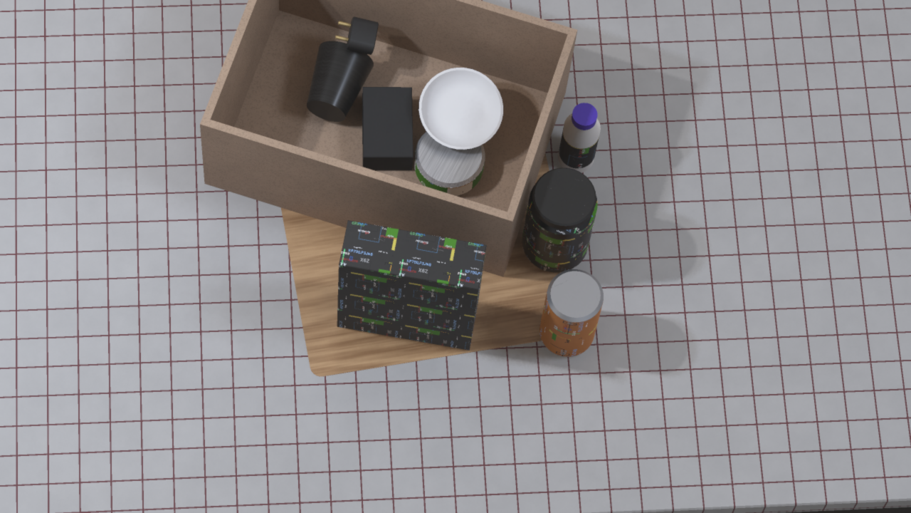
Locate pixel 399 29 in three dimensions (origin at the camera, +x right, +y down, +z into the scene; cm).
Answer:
(-6.8, -27.8, 354.7)

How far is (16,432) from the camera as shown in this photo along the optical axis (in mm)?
3379

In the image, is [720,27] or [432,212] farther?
[720,27]

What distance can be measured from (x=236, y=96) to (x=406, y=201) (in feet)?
0.89

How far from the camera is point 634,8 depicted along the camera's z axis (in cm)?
363.1

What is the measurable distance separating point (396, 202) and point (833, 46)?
625 millimetres

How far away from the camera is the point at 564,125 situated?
3.47 meters

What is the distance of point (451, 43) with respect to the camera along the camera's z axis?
11.607 ft

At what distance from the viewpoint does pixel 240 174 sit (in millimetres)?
3450

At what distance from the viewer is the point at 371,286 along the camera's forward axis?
3.31 m

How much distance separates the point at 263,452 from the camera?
3385mm

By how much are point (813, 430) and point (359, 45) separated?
28.00 inches

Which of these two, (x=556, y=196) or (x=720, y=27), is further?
(x=720, y=27)

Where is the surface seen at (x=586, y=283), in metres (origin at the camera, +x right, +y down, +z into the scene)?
(0.151, 0.032, 3.353)

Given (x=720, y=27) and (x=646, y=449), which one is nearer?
(x=646, y=449)

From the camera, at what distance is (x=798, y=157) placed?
3.56 meters

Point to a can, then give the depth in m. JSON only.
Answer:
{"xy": [571, 313], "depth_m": 3.338}

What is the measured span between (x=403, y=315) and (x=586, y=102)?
0.34m

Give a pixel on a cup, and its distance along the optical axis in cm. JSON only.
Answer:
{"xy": [336, 80], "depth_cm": 349.8}
